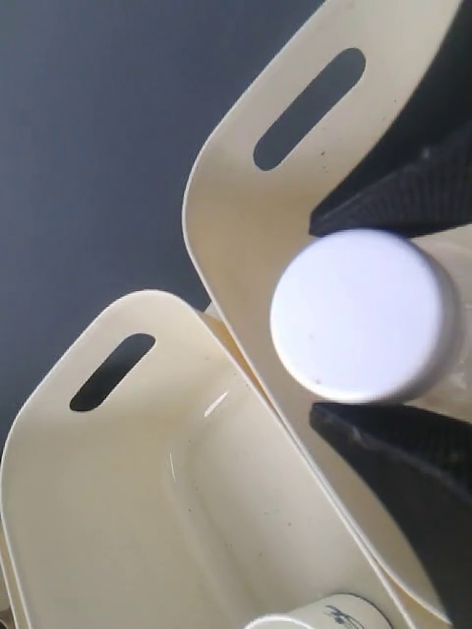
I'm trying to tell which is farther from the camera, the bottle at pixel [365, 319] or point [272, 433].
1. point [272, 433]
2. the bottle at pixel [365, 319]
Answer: 1
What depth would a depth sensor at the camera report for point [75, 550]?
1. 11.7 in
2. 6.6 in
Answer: 1
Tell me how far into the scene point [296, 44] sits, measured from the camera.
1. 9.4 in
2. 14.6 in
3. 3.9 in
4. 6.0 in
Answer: 1
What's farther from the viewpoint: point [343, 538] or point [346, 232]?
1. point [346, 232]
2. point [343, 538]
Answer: 2
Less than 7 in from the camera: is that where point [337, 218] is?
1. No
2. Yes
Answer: 2
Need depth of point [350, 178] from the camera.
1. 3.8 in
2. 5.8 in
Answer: 1
